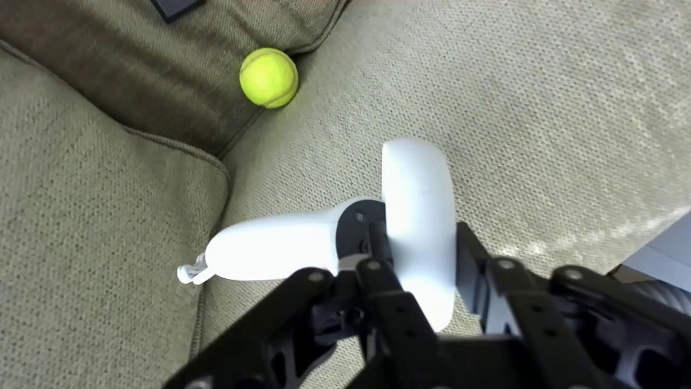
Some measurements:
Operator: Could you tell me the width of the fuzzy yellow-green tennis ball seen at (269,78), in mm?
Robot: About 62 mm across.
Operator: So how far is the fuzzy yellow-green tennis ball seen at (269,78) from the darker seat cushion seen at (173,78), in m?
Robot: Close to 0.103 m.
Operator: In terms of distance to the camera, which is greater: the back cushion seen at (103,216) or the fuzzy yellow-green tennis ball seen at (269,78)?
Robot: Probably the fuzzy yellow-green tennis ball.
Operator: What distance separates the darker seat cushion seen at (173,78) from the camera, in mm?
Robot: 418 mm.
